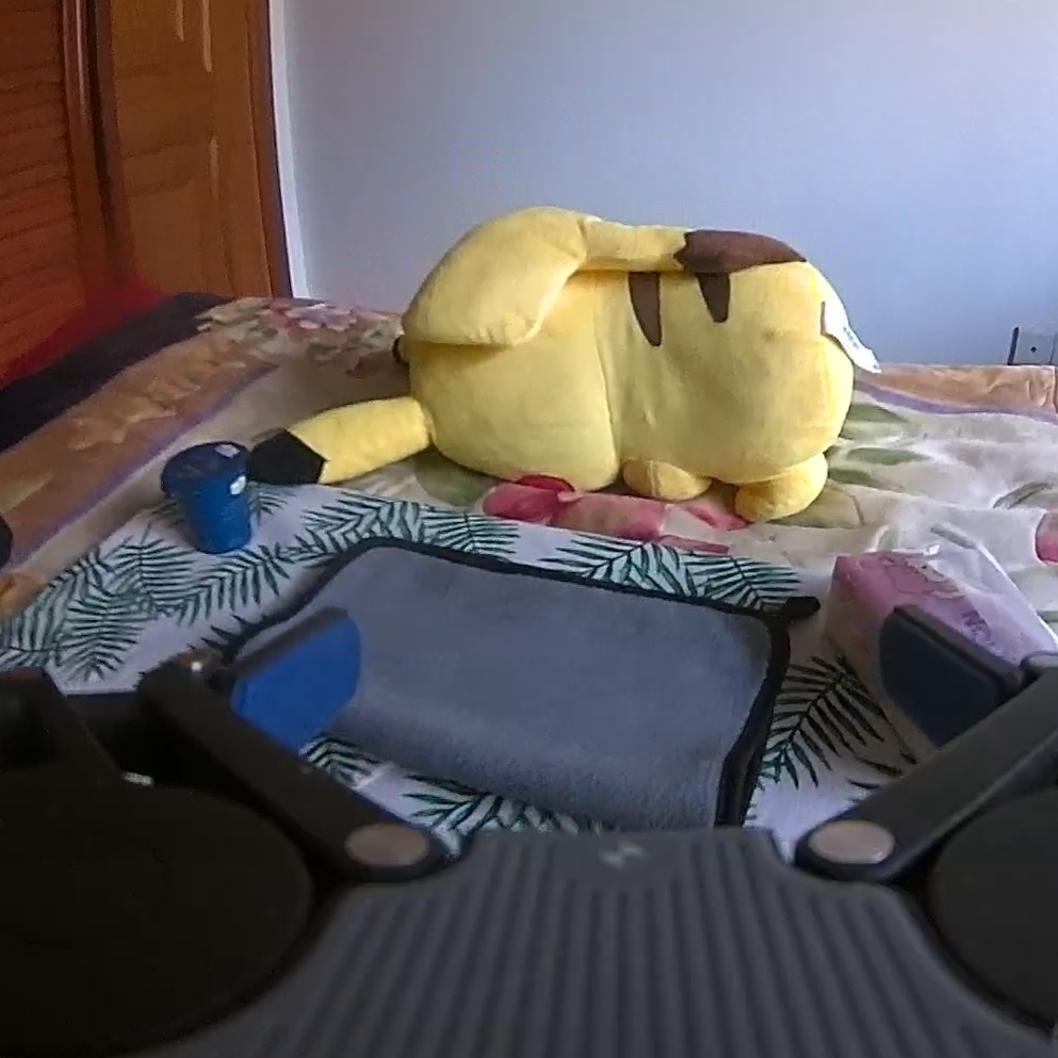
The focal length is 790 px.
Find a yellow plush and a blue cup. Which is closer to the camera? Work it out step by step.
Yellow plush: pixel (593, 352), depth ≈ 63.9 cm
Blue cup: pixel (202, 476), depth ≈ 51.0 cm
Compare the depths: 51.0 < 63.9
Answer: blue cup
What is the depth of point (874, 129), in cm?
141.8
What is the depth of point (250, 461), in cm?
61.9
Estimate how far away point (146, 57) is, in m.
1.326
